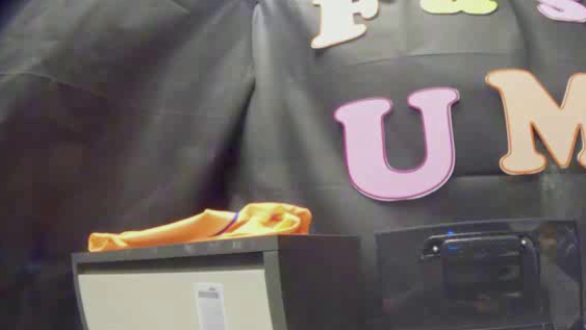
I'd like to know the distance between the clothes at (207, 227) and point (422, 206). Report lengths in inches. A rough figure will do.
21
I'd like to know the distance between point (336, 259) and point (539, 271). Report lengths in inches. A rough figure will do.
13
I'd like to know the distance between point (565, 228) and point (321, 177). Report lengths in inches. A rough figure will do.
23
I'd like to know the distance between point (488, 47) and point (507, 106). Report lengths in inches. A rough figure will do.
8
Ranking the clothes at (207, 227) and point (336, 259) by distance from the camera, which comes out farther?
point (336, 259)
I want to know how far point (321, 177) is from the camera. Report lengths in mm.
872
